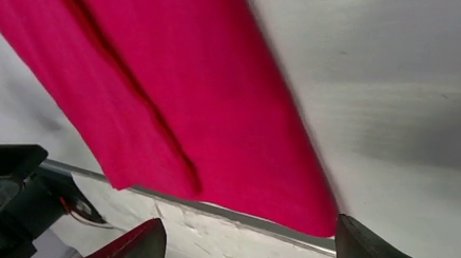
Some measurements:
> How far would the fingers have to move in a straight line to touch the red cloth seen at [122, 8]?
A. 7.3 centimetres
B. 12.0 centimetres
B. 12.0 centimetres
